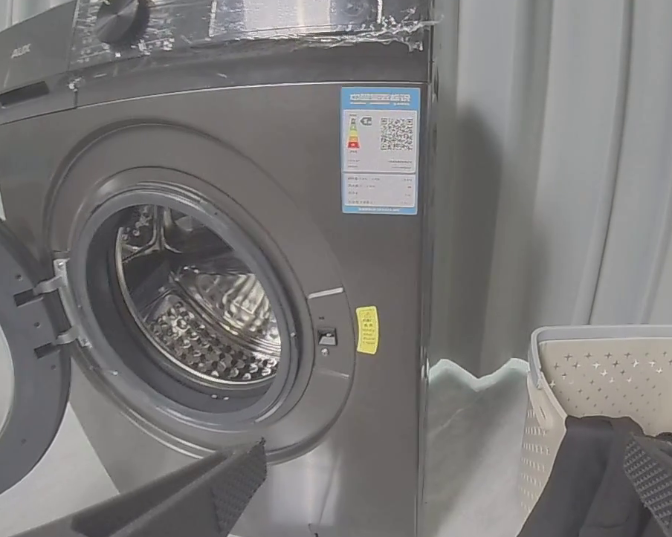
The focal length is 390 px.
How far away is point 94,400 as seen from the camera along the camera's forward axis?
0.585 meters

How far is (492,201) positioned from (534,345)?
1.246ft

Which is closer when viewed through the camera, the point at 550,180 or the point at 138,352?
the point at 138,352

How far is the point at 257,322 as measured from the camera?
73.4cm

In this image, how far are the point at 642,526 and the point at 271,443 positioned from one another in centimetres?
52.1

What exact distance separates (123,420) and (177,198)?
15.67 inches

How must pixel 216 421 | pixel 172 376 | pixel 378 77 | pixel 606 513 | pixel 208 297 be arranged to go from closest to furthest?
pixel 378 77 → pixel 606 513 → pixel 216 421 → pixel 172 376 → pixel 208 297

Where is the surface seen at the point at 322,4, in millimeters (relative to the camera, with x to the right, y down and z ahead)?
(-21, -214, 280)

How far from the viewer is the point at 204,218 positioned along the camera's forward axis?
0.397 m

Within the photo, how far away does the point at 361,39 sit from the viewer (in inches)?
11.04

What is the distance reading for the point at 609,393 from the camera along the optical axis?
59.7 centimetres

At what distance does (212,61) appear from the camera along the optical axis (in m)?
0.326

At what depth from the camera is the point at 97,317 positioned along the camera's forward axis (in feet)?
1.702

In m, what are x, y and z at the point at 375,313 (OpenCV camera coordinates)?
(0.038, 0.045, 0.381)

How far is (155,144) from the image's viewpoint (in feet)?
1.277

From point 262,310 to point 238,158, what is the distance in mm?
403

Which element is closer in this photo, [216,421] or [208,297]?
[216,421]
